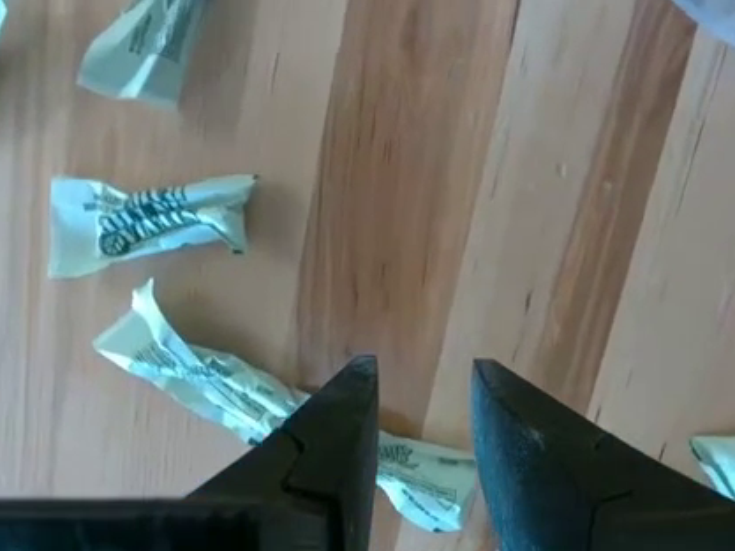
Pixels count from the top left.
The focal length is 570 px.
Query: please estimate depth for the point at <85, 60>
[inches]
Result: Roughly 5.7 in.
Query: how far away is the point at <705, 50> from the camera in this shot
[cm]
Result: Roughly 14.2 cm.
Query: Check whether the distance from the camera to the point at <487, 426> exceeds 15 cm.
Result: No
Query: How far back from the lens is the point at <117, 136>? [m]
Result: Maybe 0.161 m.
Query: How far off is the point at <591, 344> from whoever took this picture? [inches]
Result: Looks like 6.1 in.
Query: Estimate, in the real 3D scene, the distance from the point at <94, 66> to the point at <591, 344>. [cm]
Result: Just about 14.9 cm.
